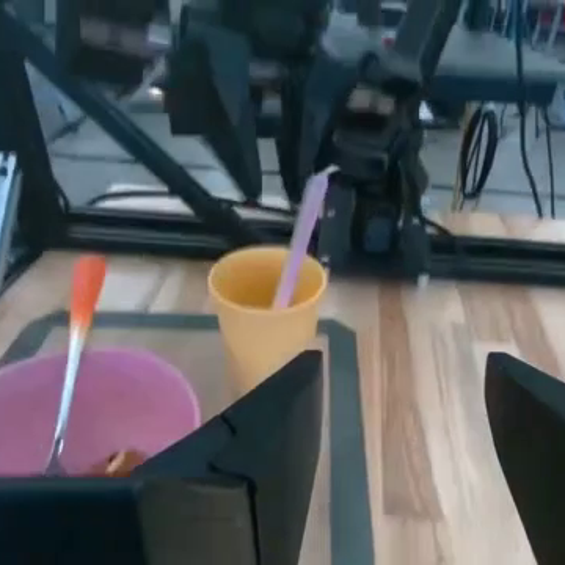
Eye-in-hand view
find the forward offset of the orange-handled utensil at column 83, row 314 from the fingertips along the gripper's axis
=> 203 mm more.
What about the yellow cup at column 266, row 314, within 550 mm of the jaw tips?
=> yes
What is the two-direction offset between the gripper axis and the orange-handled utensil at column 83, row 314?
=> You'd move 188 mm to the left and 77 mm down.
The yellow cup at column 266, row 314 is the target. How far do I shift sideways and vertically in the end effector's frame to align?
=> Aligning the claw with the yellow cup at column 266, row 314 in the tool frame takes 68 mm to the left and 73 mm down.
